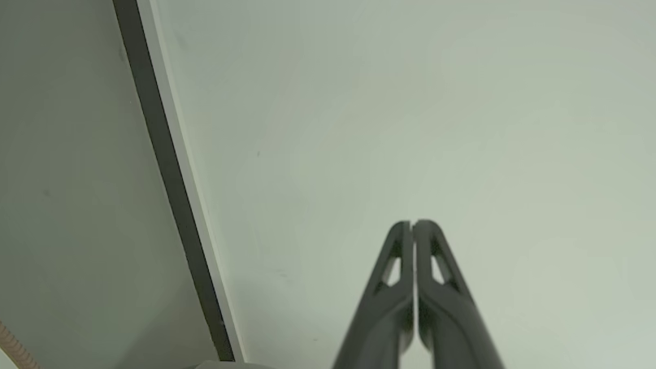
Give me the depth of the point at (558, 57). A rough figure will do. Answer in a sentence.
The depth is 594 millimeters.

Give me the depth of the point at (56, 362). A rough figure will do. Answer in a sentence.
The depth is 615 millimeters.

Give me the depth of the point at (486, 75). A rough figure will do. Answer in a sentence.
The depth is 633 millimeters.

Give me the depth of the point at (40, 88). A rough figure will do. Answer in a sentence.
The depth is 598 millimeters.

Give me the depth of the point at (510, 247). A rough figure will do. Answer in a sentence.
The depth is 758 millimeters.

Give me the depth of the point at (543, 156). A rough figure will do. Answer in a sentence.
The depth is 666 millimeters.

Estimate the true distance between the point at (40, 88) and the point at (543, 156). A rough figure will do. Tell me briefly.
~774 millimeters

